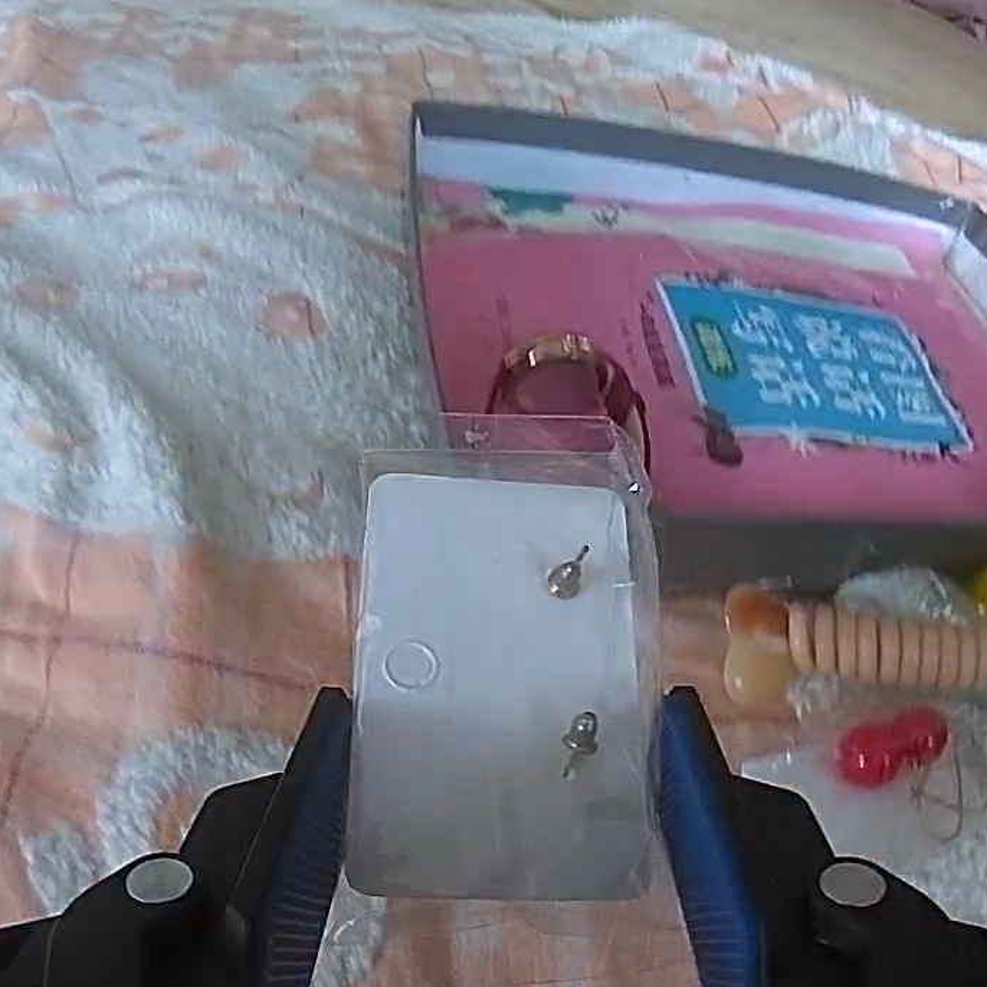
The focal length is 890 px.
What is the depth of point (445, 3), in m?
0.592
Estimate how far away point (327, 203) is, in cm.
34.4
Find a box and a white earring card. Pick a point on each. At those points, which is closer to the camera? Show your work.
Box: pixel (849, 361), depth ~ 33.4 cm
White earring card: pixel (505, 602), depth ~ 11.9 cm
Comparison: 11.9 < 33.4
Answer: white earring card
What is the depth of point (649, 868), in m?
0.107
